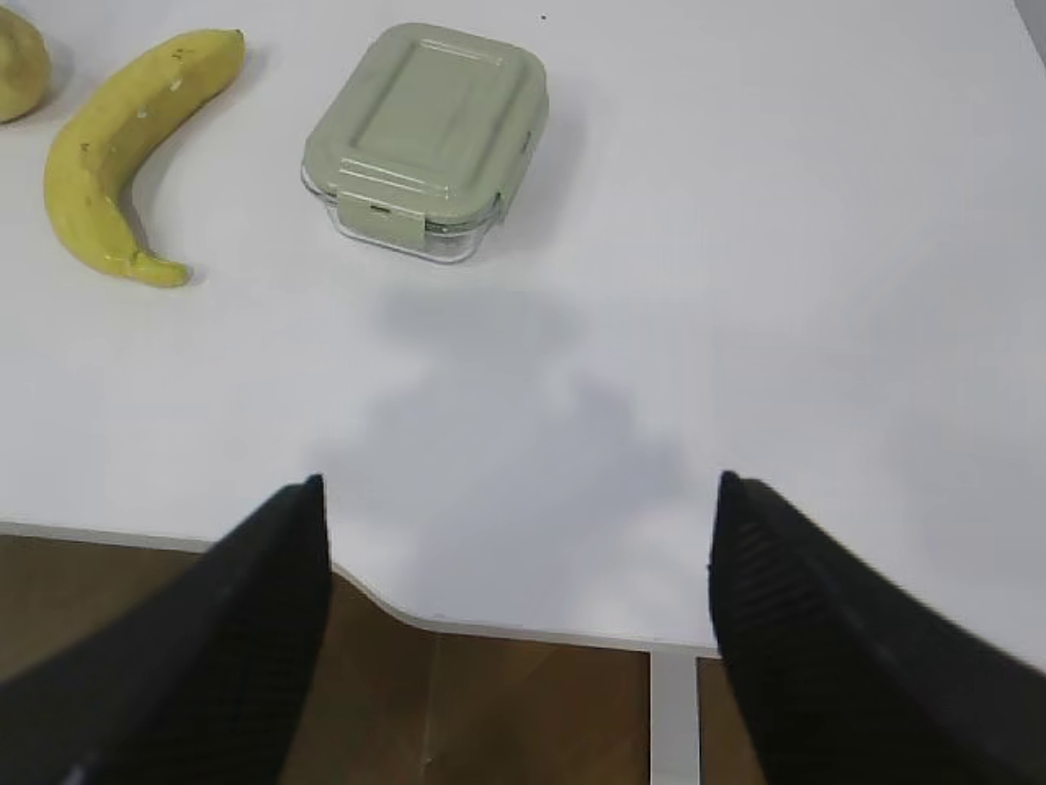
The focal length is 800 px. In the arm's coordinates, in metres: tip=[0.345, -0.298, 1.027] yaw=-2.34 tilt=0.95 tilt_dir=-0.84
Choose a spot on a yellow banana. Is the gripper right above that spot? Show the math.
Yellow banana: pixel (147, 98)
Where the gripper would land: (455, 714)
Gap right in the picture ≈ -0.178 m
Gap up in the picture ≈ 0.313 m
Picture right, in the arm's axes = (cos(yaw), sin(yaw)) = (cos(-2.34), sin(-2.34)) = (-0.696, -0.718)
Picture up, in the arm's axes = (-sin(yaw), cos(yaw)) = (0.718, -0.696)
Move = gap right × picture right + gap up × picture up = -0.178 × (-0.696, -0.718) + 0.313 × (0.718, -0.696) = (0.349, -0.090) m
Goal = tip + move = (0.345, -0.298) + (0.349, -0.090) = (0.694, -0.388) m
Distance to move = √(0.349² + (-0.090)²) = 0.360 m
Lined up (within 0.02 m)? 0.360 ≥ 0.02, so no
